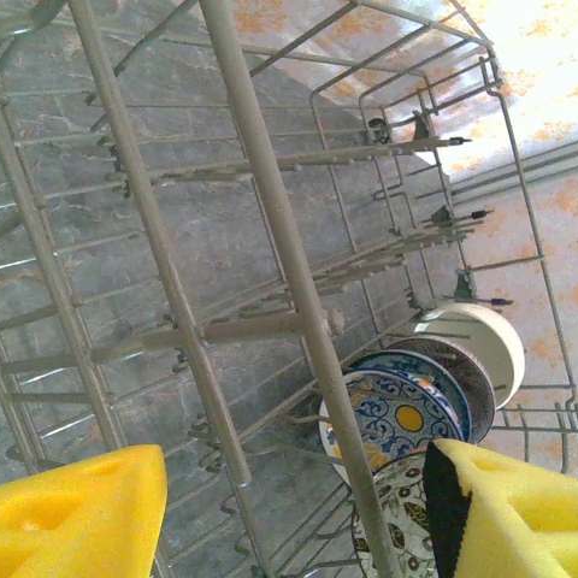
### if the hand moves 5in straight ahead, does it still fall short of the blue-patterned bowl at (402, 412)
Yes.

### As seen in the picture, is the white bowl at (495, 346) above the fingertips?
Yes.

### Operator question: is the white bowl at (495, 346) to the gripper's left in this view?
No.

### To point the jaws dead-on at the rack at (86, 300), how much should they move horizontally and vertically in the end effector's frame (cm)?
Left by 13.1cm, down by 6.3cm.

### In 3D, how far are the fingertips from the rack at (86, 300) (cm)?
Roughly 24.2cm.

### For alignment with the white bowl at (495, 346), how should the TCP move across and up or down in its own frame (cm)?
Right by 19.2cm, down by 17.3cm.

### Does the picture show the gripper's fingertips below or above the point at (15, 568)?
Above.

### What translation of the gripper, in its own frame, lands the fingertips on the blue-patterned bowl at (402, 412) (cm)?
Right by 9.0cm, down by 18.8cm, forward by 23.9cm.

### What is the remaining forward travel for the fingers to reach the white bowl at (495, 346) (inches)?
Roughly 12.5in.

